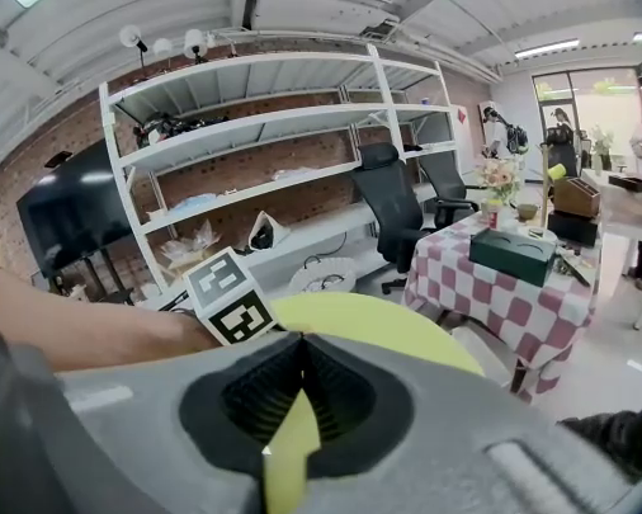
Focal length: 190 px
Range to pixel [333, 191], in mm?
1995 millimetres
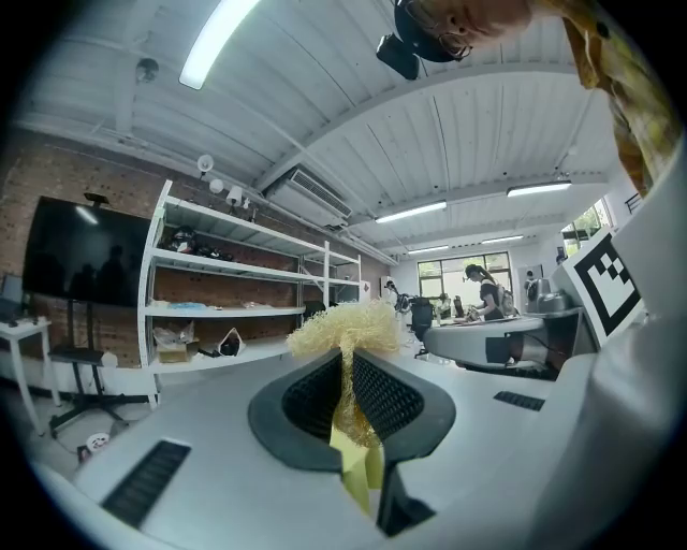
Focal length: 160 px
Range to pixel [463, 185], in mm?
2187 millimetres
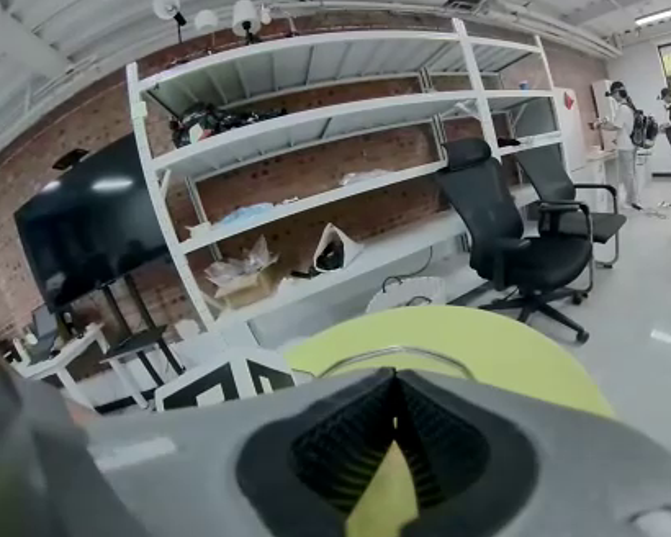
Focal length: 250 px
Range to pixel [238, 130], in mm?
1078 millimetres
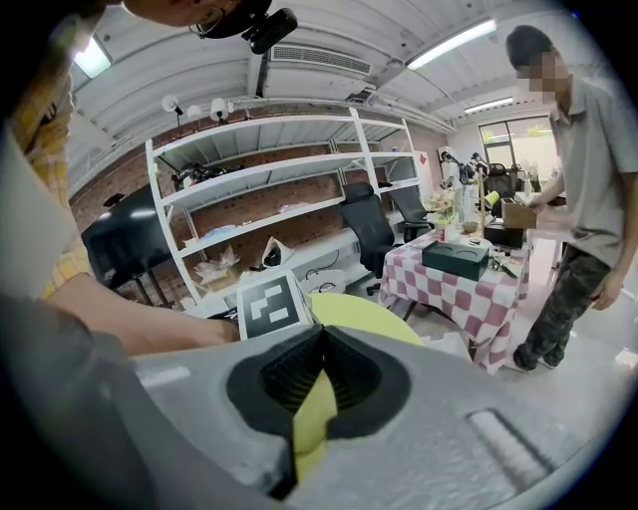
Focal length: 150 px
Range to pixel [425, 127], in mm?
2887 millimetres
